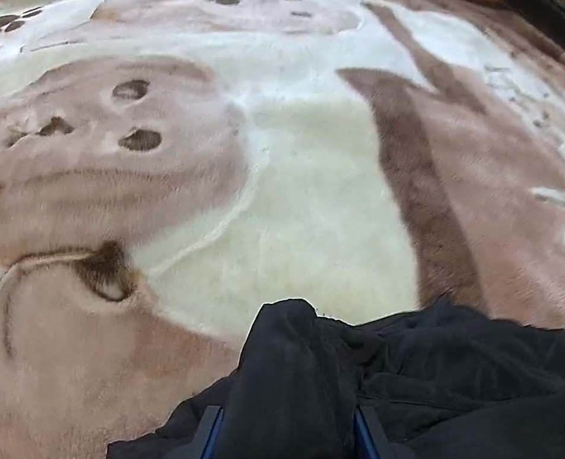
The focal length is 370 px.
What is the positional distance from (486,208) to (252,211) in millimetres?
191

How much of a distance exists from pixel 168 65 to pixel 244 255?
21.0cm

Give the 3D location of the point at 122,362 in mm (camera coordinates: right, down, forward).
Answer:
(-80, 62, 160)

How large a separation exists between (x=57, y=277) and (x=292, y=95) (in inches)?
8.99

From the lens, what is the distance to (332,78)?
0.34 m

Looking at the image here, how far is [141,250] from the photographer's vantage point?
0.20m

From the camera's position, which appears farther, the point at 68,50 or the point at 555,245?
the point at 68,50

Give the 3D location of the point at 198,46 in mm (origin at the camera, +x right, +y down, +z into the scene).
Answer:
(-84, -192, 336)

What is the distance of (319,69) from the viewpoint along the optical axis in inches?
13.48

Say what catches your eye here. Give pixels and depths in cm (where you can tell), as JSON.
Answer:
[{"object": "bulky black padded jacket", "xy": [532, 440]}, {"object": "plush brown-and-cream blanket", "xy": [234, 214], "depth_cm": 22.6}]

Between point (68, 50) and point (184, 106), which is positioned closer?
point (184, 106)

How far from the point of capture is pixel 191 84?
0.29 metres

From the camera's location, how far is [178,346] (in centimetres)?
17.5

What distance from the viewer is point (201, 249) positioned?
0.21m

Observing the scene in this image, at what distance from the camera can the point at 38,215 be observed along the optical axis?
18.8 cm

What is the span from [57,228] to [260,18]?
14.60 inches

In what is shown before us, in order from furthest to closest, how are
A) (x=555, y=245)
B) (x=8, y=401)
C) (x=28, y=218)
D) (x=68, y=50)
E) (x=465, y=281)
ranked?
(x=68, y=50) > (x=555, y=245) > (x=465, y=281) > (x=28, y=218) > (x=8, y=401)

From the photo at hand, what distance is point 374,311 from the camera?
8.15 inches
